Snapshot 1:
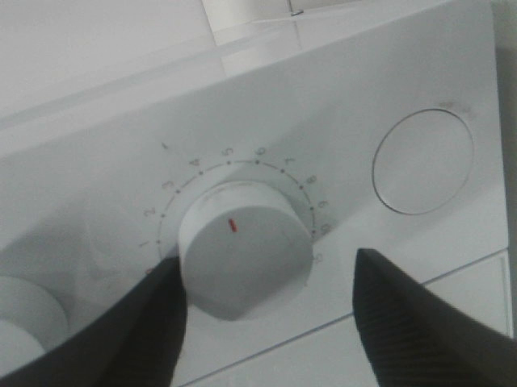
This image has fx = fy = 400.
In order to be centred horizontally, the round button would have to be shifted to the left.
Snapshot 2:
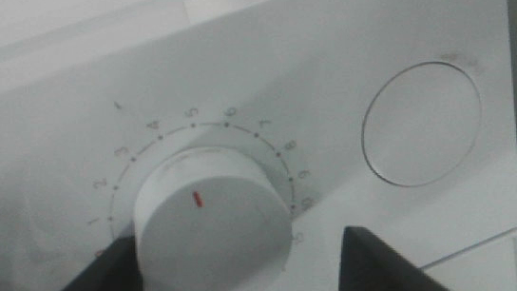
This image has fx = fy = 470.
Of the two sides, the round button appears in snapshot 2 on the right.
